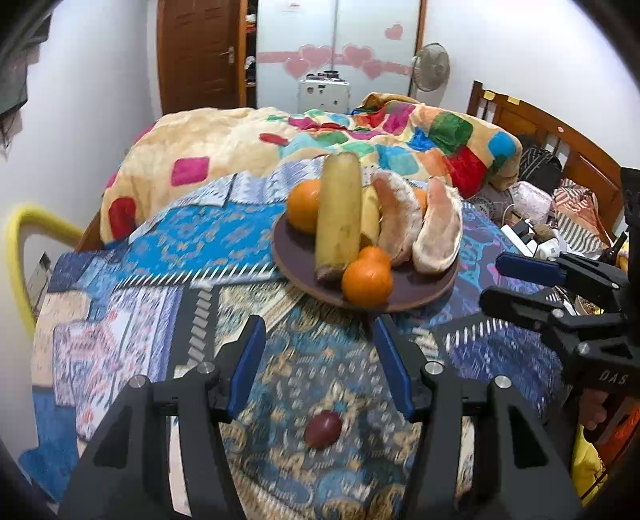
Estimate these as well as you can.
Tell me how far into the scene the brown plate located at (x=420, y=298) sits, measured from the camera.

About 19 centimetres.

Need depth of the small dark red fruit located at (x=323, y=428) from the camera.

Looks like 12 centimetres.

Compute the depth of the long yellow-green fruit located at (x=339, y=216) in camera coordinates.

19 centimetres.

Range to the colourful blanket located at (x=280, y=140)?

59 centimetres from the camera.

